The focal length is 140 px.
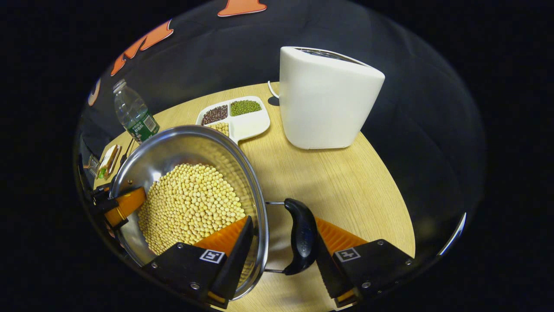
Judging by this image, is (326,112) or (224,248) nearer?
(224,248)

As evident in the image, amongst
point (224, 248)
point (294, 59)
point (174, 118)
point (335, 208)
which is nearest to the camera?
point (224, 248)

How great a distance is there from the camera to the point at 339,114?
0.150 metres

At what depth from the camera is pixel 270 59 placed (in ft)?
1.229

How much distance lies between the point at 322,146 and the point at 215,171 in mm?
167

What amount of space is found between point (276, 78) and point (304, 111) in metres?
0.416

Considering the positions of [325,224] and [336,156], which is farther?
[336,156]

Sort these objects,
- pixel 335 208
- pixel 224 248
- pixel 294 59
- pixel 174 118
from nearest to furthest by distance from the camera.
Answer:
1. pixel 224 248
2. pixel 294 59
3. pixel 335 208
4. pixel 174 118

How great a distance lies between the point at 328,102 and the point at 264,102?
22.6cm

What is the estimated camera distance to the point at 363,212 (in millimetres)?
156

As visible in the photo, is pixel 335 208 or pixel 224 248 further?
pixel 335 208

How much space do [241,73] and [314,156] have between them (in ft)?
1.401

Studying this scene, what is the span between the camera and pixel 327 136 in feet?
0.601

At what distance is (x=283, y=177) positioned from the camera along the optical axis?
0.194 metres

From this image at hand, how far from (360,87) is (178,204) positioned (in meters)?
0.298

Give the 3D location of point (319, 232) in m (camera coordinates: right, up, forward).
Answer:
(0.036, -0.073, 0.102)

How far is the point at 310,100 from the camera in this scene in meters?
0.139

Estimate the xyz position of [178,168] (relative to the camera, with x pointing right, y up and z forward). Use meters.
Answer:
(-0.169, -0.018, 0.192)

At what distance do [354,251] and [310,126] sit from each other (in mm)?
160

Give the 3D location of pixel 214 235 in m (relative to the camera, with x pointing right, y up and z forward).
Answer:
(-0.056, -0.076, 0.095)

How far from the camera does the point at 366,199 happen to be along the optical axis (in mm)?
167

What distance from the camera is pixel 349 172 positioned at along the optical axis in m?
0.195

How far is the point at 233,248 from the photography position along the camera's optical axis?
7.9 centimetres
